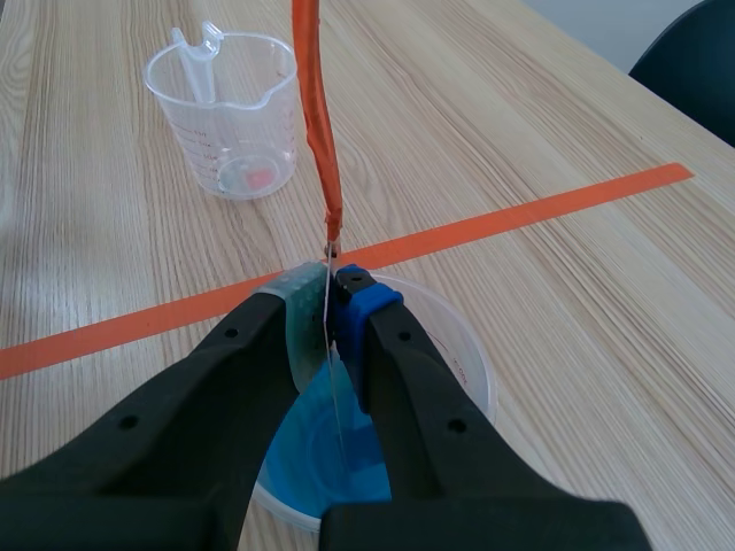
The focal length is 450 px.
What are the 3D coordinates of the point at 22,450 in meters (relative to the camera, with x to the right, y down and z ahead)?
(-0.177, 0.089, 0.223)

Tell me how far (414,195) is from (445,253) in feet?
0.19

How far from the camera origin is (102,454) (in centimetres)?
5.9

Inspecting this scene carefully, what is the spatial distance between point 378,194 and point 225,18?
33.8cm

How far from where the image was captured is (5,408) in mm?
235

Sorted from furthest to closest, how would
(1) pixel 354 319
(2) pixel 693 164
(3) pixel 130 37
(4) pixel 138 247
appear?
1. (3) pixel 130 37
2. (2) pixel 693 164
3. (4) pixel 138 247
4. (1) pixel 354 319

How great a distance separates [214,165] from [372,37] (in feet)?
0.97

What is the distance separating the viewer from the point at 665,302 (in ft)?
0.94

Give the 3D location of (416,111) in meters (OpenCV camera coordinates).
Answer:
(0.038, -0.148, 0.410)

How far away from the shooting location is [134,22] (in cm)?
49.9

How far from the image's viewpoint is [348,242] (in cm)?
31.1

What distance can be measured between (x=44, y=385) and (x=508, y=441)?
0.25m

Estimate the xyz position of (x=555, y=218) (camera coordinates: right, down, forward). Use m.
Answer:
(0.133, -0.040, 0.330)

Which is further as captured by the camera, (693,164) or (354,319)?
(693,164)

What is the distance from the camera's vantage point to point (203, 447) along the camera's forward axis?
7.4cm

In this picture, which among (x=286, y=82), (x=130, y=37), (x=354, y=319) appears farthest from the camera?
(x=130, y=37)

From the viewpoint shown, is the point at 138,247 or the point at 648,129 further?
the point at 648,129

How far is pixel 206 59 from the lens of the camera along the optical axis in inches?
11.84

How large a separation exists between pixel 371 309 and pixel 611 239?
279mm

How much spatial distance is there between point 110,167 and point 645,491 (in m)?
0.41

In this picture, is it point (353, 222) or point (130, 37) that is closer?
point (353, 222)

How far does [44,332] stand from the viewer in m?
0.26

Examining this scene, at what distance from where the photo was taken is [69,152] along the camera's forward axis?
362mm
